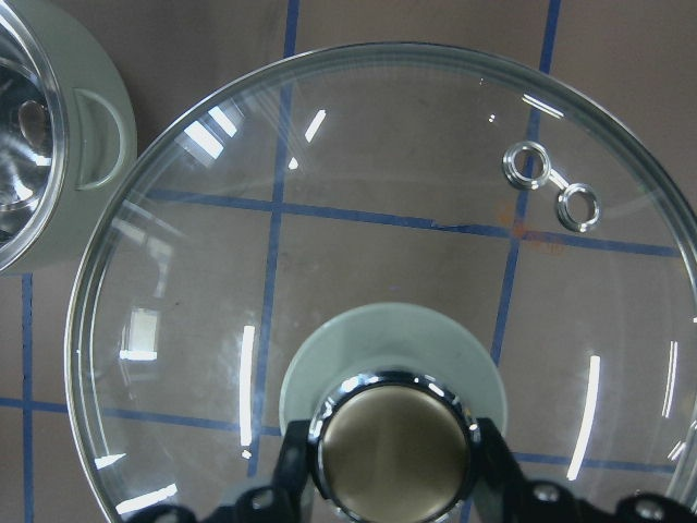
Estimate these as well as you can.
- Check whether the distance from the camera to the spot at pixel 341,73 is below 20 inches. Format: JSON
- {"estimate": true}
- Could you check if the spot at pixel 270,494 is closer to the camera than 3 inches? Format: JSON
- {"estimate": false}
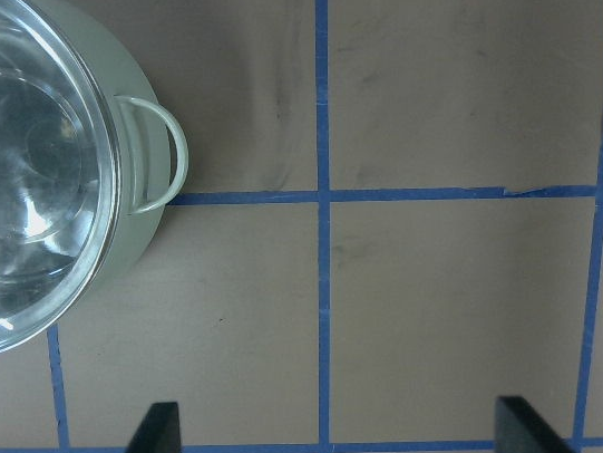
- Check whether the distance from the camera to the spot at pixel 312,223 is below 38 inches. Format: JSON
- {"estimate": true}
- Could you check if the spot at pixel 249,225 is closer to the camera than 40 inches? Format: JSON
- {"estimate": true}
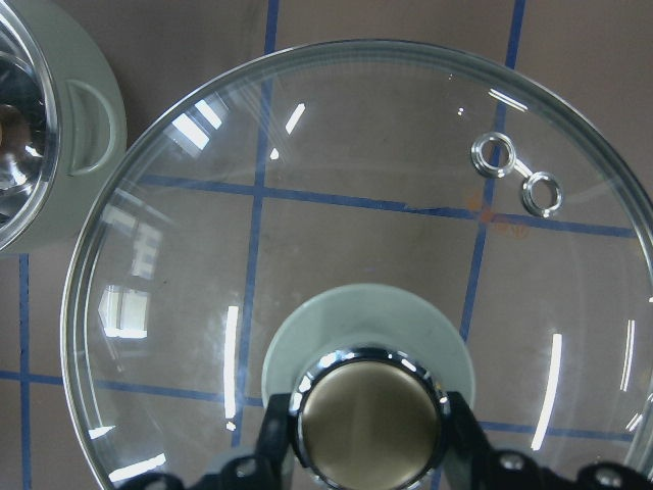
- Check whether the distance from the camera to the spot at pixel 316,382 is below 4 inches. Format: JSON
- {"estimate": false}
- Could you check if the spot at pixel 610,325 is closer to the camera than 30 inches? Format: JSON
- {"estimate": true}
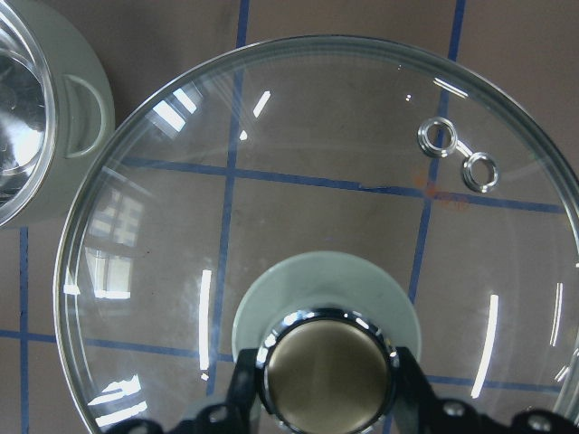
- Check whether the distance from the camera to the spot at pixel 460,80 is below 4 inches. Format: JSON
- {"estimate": false}
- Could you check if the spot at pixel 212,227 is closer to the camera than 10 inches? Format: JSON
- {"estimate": false}
